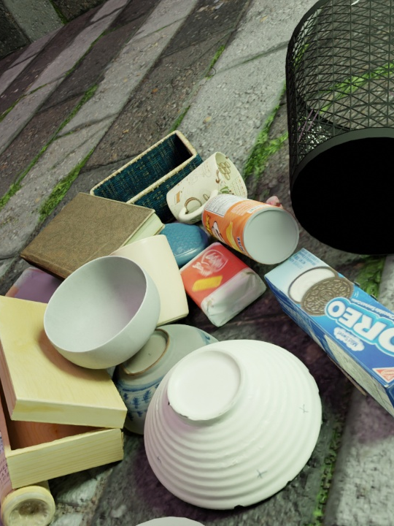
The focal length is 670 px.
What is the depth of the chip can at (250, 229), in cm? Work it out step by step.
Edges: (202, 217), (298, 243)
Physical size across the line of sight ≈ 12.0 cm
Size in pixels = √((298 − 202)² + (243 − 217)²) = 99 px
Distance = focal length × physical size ÷ size in pixels = 670 × 12.0 ÷ 99 = 81.2 cm
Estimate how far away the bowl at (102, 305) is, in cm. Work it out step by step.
Edges: (45, 312), (160, 312)
Physical size across the line of sight ≈ 13.1 cm
Size in pixels = 160 − 45 = 115 px
Distance = focal length × physical size ÷ size in pixels = 670 × 13.1 ÷ 115 = 76.3 cm
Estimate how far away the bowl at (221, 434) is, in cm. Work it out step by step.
Edges: (144, 424), (321, 424)
Physical size across the line of sight ≈ 16.4 cm
Size in pixels = 321 − 144 = 177 px
Distance = focal length × physical size ÷ size in pixels = 670 × 16.4 ÷ 177 = 62.1 cm
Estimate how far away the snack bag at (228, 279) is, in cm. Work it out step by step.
Edges: (198, 254), (244, 309)
Physical size across the line of sight ≈ 8.8 cm
Size in pixels = √((244 − 198)² + (309 − 254)²) = 72 px
Distance = focal length × physical size ÷ size in pixels = 670 × 8.8 ÷ 72 = 81.9 cm
